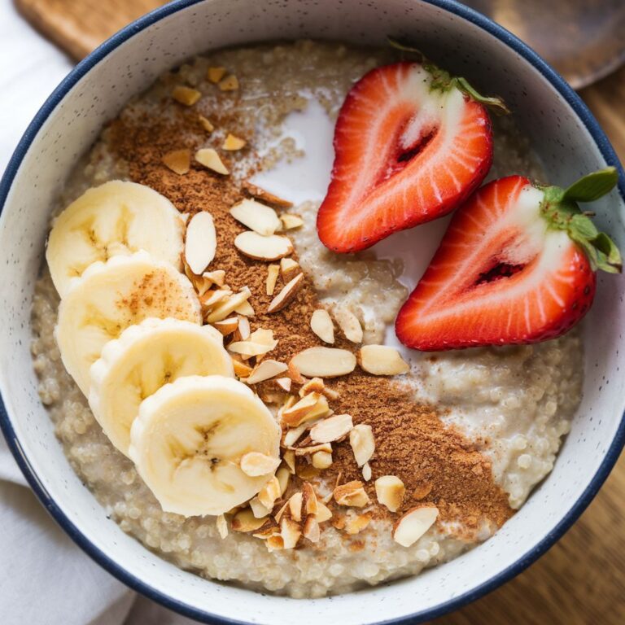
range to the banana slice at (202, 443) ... 27.4 cm
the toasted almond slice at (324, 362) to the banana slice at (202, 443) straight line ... 3.2 cm
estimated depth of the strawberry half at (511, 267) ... 28.1 cm
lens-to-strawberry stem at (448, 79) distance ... 28.3 cm
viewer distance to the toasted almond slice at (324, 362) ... 28.5 cm
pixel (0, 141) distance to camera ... 30.3 cm
